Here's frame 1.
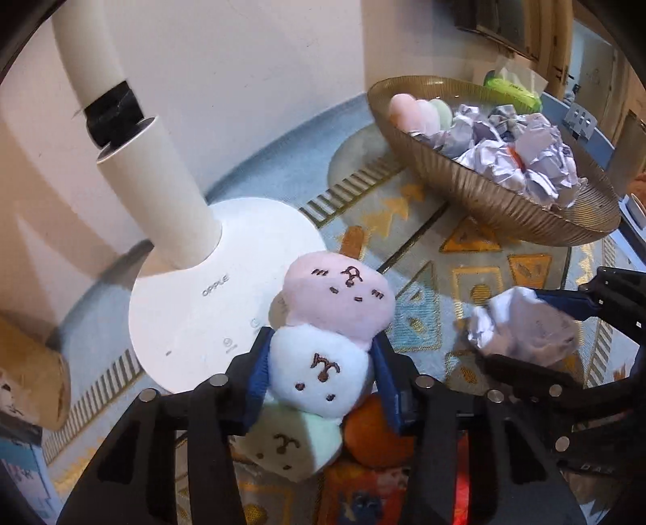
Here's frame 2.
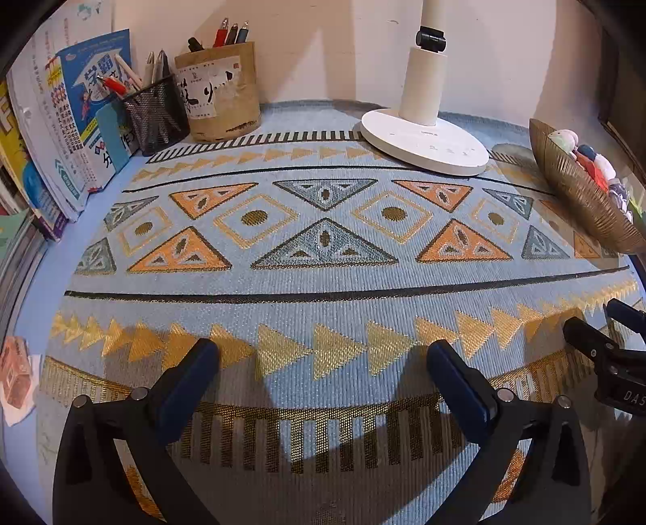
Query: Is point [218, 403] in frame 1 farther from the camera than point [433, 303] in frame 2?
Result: No.
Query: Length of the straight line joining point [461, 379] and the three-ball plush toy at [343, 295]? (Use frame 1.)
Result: 9.2 centimeters.
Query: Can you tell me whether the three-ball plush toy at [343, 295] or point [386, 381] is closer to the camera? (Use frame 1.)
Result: Point [386, 381].
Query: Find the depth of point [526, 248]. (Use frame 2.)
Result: 16.2 centimeters.
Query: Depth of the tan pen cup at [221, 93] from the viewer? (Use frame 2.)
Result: 21.3 centimeters.
